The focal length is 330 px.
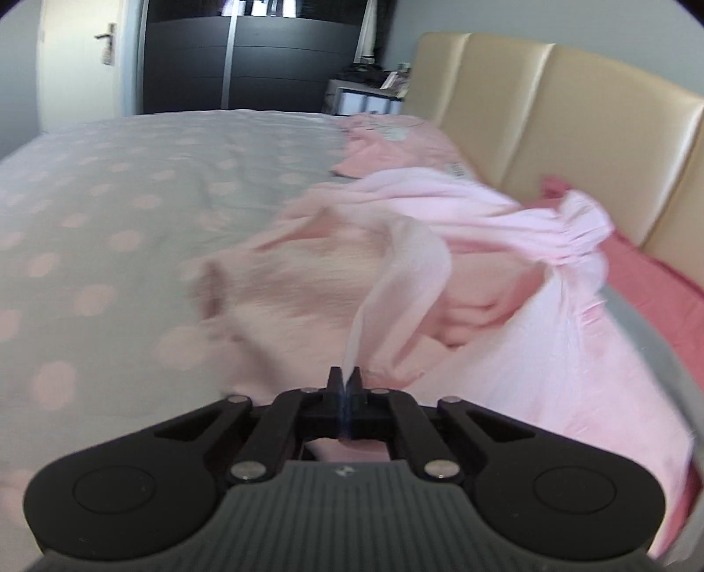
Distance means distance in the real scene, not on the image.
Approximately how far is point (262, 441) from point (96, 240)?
1.998ft

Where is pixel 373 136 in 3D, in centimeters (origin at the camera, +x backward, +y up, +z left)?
(-91.1, 48.3, -7.6)

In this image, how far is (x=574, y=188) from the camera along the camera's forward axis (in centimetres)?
58.1

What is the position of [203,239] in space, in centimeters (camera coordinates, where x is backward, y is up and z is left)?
(-51.6, 9.7, 24.5)

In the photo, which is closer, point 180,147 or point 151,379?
point 151,379

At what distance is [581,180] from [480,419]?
73.2 cm

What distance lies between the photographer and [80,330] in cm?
32.9

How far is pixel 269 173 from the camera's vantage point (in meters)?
0.759

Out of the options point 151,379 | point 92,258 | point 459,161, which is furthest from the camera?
point 459,161

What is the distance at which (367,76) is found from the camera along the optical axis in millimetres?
1738

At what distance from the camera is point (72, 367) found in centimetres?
28.8

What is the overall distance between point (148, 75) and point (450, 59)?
2062 mm

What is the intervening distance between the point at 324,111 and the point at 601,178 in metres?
1.838

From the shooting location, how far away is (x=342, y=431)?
9.2cm

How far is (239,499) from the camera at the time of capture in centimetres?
4.7

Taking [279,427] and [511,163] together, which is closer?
[279,427]

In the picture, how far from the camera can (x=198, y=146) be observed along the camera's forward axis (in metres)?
0.855

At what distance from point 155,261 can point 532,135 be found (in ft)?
2.920

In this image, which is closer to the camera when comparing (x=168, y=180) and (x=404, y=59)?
(x=168, y=180)

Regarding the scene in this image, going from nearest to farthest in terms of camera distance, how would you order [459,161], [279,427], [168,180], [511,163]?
[279,427] → [168,180] → [511,163] → [459,161]

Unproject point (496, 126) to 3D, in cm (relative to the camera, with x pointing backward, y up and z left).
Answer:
(-80.9, 50.2, -43.4)

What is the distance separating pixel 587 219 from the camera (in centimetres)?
27.6
